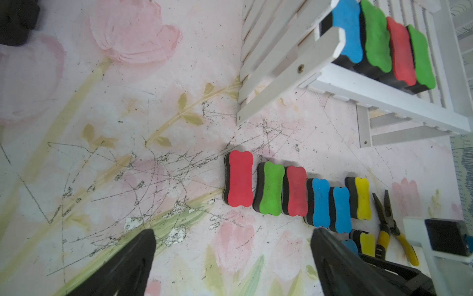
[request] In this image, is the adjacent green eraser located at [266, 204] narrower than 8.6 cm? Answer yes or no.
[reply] Yes.
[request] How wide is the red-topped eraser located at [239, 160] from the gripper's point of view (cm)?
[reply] 4
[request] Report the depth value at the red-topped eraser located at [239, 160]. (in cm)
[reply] 23
